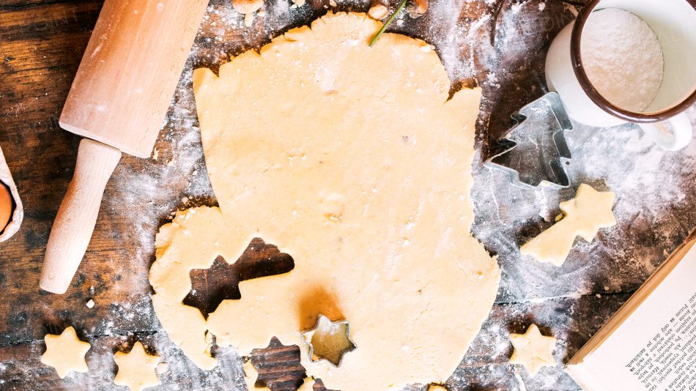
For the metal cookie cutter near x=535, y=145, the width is 4 cm.
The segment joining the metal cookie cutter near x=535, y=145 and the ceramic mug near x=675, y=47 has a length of 10 cm.
